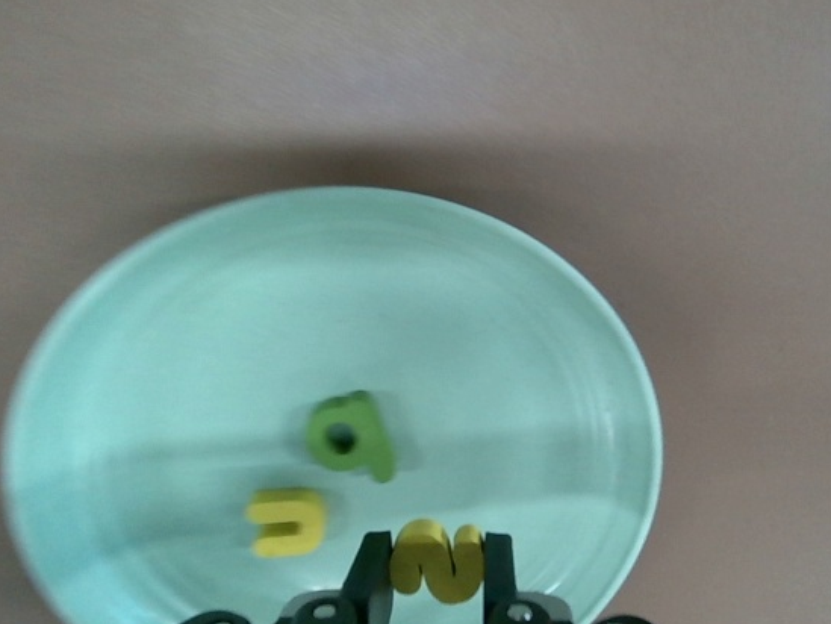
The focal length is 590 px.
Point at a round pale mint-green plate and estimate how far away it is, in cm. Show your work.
Pixel: (170, 385)
Edges: (6, 436), (652, 394)
Span in pixels = √((652 − 6)² + (436 − 394)²) = 647 px
True span ≈ 18.7 cm
Distance from the camera = focal length × true span / span in pixels = 590 × 18.7 / 647 = 17.1 cm
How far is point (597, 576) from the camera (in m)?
0.217
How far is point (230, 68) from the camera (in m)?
0.158
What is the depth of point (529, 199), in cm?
18.3
